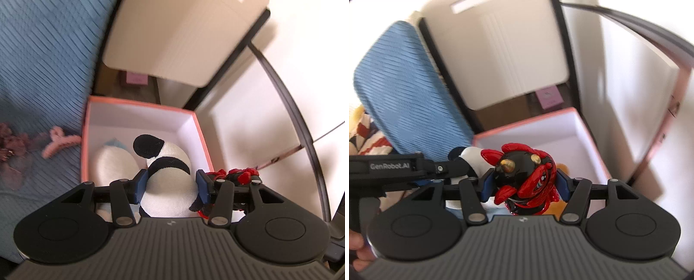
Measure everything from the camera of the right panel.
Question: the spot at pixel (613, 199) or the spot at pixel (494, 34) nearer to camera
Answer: The spot at pixel (613, 199).

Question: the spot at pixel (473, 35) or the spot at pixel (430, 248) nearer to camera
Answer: The spot at pixel (430, 248).

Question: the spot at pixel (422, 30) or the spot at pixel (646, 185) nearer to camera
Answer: The spot at pixel (422, 30).

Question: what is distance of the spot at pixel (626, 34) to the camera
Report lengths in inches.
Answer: 8.2 inches.

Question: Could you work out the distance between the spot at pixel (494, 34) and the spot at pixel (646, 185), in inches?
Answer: 20.2 inches.

